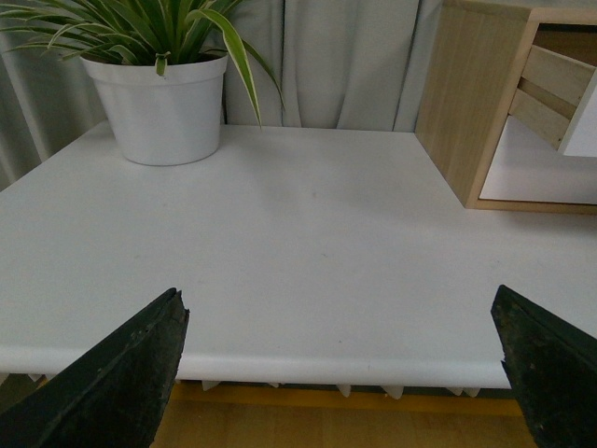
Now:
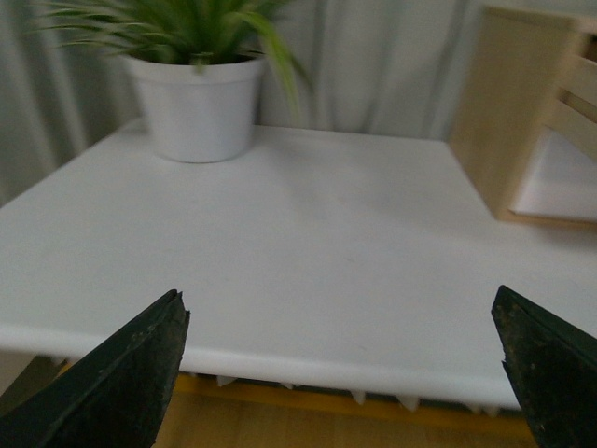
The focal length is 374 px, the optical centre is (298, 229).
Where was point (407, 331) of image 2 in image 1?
[386, 322]
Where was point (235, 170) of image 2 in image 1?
[206, 171]
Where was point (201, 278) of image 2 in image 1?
[177, 283]
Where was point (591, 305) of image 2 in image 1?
[558, 283]
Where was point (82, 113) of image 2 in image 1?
[40, 119]
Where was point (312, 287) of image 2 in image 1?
[290, 284]
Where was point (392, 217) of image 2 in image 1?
[365, 210]
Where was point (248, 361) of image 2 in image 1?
[231, 364]
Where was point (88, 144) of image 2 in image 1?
[49, 151]
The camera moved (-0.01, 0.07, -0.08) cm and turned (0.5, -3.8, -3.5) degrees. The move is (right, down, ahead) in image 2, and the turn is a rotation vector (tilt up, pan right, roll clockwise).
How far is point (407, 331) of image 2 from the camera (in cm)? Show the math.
Same point in image 1: (386, 322)
Lens distortion: small
Without the rotation = (386, 322) rotated by (-0.5, 3.8, 3.5) degrees = (407, 333)
Parallax in y = 333 - 331 = 2 px, too small to triangulate
Estimated depth ~ 29.2 cm
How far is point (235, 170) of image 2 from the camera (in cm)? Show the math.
Same point in image 1: (206, 171)
Lens distortion: small
Without the rotation = (206, 171) rotated by (-0.5, 3.8, 3.5) degrees = (236, 170)
Parallax in x = 236 - 235 = 1 px, too small to triangulate
Estimated depth ~ 51.0 cm
